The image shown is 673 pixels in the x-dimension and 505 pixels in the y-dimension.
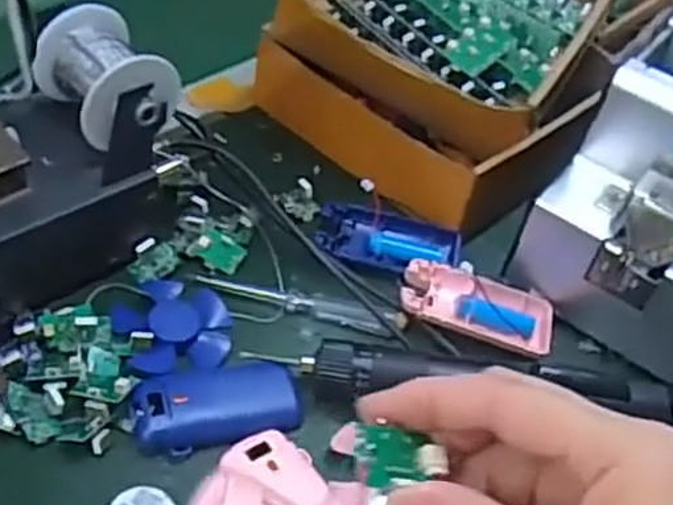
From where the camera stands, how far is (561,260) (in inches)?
22.81

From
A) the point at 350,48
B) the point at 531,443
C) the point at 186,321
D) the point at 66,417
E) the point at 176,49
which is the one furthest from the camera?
the point at 176,49

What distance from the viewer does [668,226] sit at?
1.691 ft

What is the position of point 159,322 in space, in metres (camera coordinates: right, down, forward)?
(-0.106, 0.042, 0.517)

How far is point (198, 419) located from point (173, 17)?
49.8 centimetres

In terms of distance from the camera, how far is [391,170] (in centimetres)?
60.4

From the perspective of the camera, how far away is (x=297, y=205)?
1.999ft

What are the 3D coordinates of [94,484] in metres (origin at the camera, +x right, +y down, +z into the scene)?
(-0.128, 0.123, 0.456)

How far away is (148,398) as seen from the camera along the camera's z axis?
47.8cm

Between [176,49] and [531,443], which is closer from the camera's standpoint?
[531,443]

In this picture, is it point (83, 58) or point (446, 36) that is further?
point (446, 36)

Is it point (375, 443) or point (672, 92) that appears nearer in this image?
point (375, 443)

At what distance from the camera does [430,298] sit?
55.9 cm

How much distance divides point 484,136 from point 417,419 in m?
0.357

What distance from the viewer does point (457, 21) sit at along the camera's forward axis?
2.120ft

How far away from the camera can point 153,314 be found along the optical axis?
1.710 feet

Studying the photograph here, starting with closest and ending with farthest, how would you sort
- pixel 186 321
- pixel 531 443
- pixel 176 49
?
pixel 531 443
pixel 186 321
pixel 176 49

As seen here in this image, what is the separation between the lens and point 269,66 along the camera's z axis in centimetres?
64.9

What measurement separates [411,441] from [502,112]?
0.361m

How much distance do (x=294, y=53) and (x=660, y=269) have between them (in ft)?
0.934

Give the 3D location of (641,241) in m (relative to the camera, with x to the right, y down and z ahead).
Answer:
(0.175, -0.006, 0.520)

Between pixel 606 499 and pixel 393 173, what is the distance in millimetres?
381

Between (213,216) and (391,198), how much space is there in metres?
0.123
